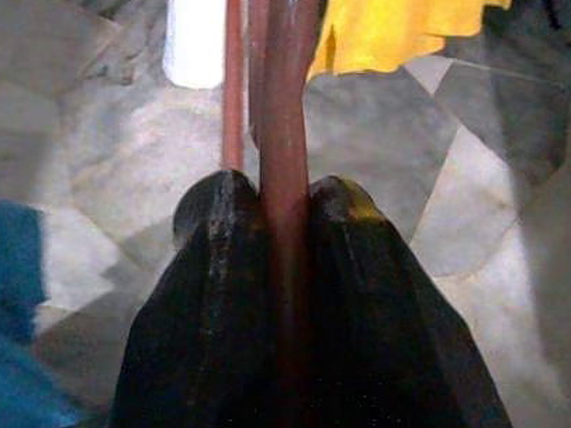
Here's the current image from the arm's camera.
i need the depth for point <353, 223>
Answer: 75 mm or so.
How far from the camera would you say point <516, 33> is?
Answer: 1068 mm or so.
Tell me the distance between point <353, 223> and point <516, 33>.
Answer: Somewhere around 1127 mm.
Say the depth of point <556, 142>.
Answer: 947 mm.
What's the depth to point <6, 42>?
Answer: 916 mm, roughly.
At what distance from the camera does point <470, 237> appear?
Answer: Approximately 856 mm.
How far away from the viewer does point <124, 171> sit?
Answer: Around 828 mm.
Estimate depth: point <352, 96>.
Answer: Depth: 951 mm.
